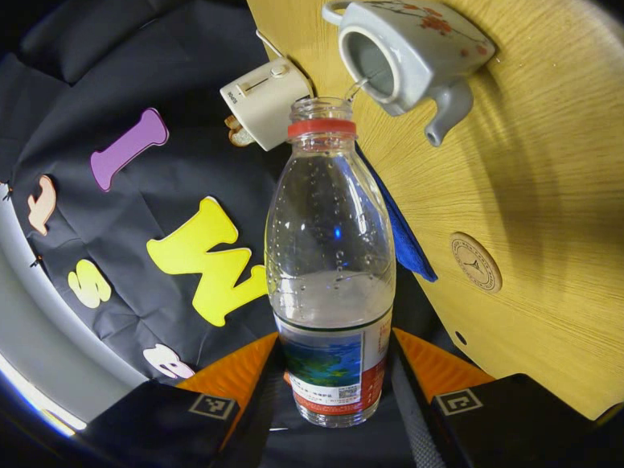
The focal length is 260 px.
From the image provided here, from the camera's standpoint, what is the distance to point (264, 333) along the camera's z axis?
702 mm

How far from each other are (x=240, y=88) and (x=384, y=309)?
1.409 feet

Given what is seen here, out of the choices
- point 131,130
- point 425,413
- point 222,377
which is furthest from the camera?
point 131,130

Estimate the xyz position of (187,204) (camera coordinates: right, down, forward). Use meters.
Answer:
(-0.322, -0.083, 0.605)

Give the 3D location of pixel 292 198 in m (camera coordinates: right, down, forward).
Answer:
(-0.008, -0.016, 0.098)

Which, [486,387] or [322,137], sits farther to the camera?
[322,137]

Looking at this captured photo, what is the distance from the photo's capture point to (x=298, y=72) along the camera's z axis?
35.3 cm

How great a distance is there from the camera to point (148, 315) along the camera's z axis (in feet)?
2.294

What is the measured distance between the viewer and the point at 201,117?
0.571m

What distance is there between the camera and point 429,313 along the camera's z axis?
66.8 cm

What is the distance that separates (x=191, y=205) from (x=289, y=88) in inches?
16.10

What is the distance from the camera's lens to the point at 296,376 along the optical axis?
0.112m

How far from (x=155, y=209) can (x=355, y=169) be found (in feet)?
2.234

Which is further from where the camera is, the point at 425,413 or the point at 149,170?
the point at 149,170

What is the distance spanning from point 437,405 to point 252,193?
59.4 cm

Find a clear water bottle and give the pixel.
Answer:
[331, 255]

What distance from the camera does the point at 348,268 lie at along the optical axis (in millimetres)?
95

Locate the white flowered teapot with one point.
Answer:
[404,54]

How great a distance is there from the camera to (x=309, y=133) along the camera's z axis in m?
0.097

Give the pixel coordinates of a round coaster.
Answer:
[476, 261]
